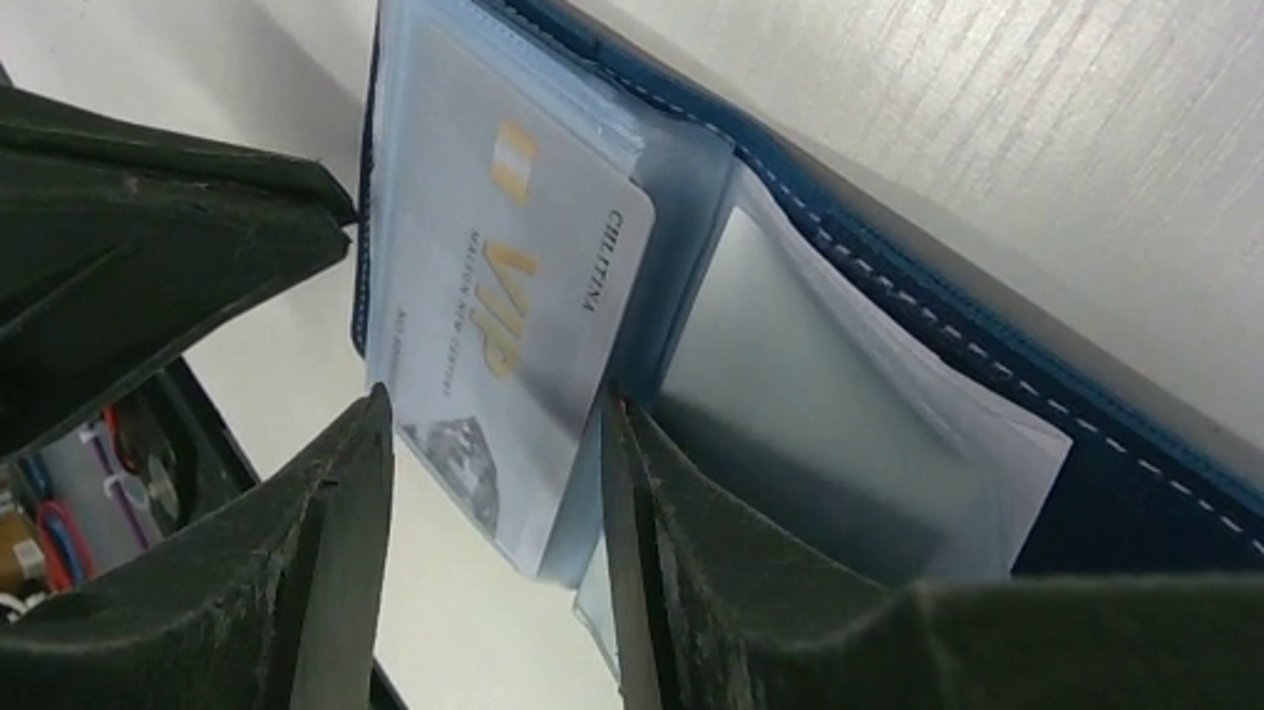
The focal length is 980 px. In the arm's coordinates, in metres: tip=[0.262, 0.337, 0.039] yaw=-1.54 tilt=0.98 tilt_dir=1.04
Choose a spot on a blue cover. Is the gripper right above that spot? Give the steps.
Blue cover: at (1138, 505)
Going straight down, the gripper lands at: (543, 397)
Gap right in the image ≈ 0.081 m
Gap up in the image ≈ 0.021 m (measured parallel to the ground, though from here the point appears below the landing spot)
Image right, in the arm's axes = (cos(yaw), sin(yaw)) = (cos(-1.54), sin(-1.54)) = (0.031, -1.000)
Image up, in the arm's axes = (-sin(yaw), cos(yaw)) = (1.000, 0.031)
Move = gap right · image right + gap up · image up = 0.081 · (0.031, -1.000) + 0.021 · (1.000, 0.031) = (0.024, -0.080) m
New position = tip + move = (0.262, 0.337) + (0.024, -0.080) = (0.286, 0.257) m
Length of the move = √(0.024² + (-0.080)²) = 0.084 m
Lined up (within 0.02 m)? 0.084 ≥ 0.02, so no
